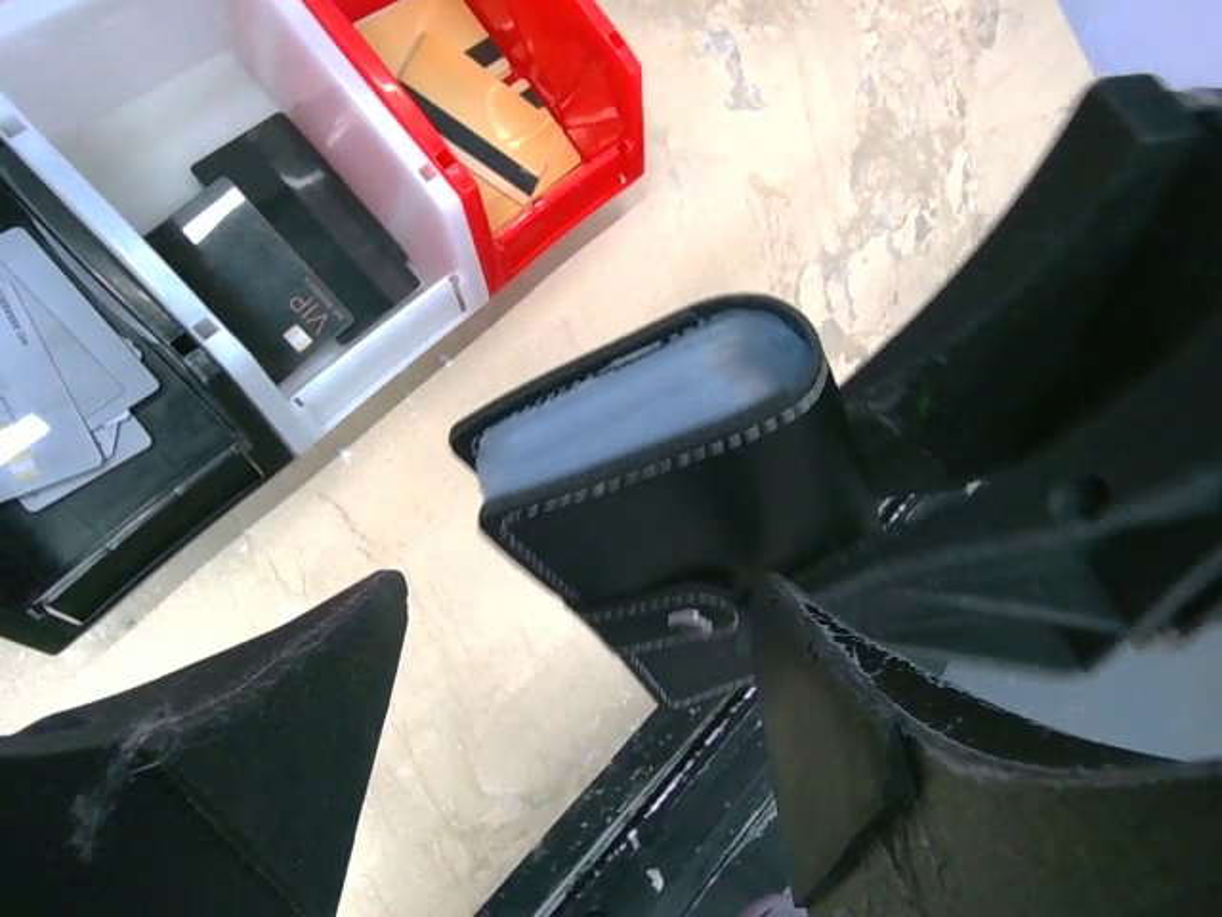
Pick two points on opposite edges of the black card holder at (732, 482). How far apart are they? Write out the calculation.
Actual size ~ 6.3 cm
Edge pixels: (539, 578), (845, 433)
Size in the image = sqrt((845 - 539)**2 + (578 - 433)**2) = 339 px
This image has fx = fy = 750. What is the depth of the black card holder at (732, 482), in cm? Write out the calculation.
Depth = focal length * actual size / size in the image = 750 * 6.3 / 339 = 13.9 cm
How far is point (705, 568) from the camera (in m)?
0.151
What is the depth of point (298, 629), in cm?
10.7
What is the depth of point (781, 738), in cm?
12.1
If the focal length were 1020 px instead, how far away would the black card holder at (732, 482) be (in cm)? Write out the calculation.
Depth = focal length * actual size / size in the image = 1020 * 6.3 / 339 = 19.0 cm
